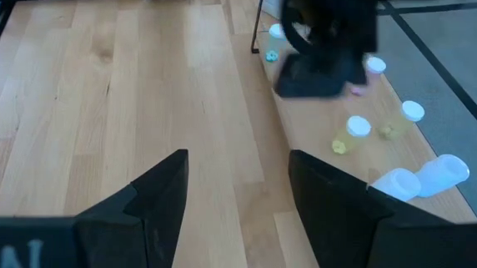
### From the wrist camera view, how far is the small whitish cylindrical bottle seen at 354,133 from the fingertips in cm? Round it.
27

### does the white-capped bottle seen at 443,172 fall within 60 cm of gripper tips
yes

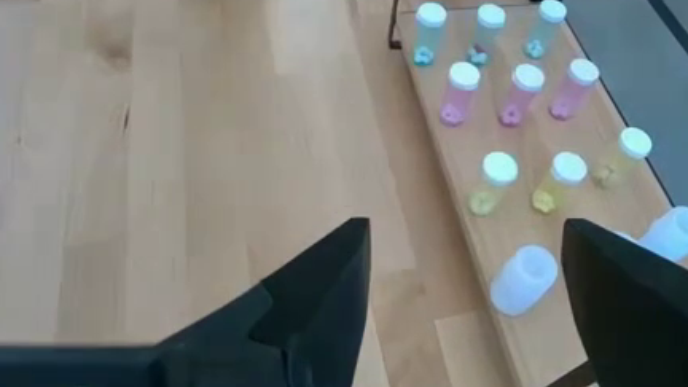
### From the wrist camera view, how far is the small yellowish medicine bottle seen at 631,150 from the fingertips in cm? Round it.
36

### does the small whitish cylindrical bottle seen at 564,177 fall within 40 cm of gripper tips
yes

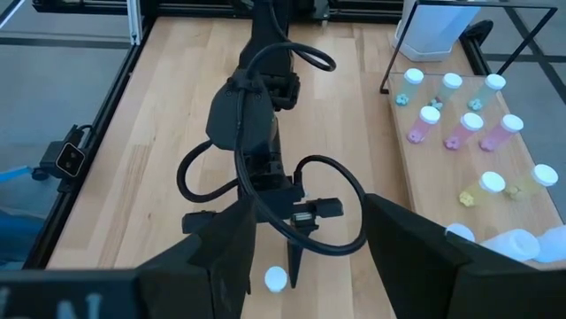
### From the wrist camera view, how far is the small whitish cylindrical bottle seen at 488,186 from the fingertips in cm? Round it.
33

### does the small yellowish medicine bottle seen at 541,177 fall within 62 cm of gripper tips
yes

